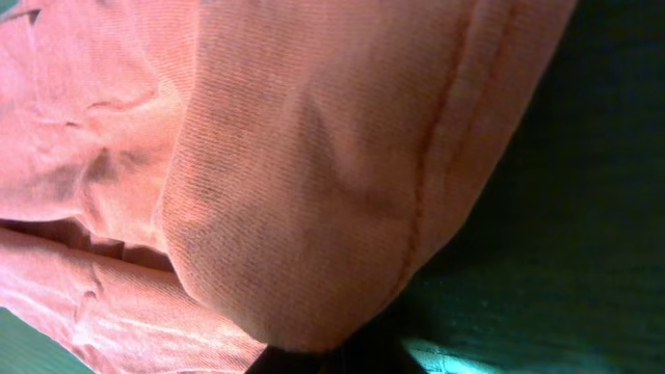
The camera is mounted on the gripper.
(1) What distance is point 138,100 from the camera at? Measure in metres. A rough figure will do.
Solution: 0.10
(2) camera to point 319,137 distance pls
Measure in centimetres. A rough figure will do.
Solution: 7
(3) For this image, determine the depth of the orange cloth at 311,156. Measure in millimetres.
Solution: 66
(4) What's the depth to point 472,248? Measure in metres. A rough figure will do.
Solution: 0.07
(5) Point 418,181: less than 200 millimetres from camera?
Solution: yes
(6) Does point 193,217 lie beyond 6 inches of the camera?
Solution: no
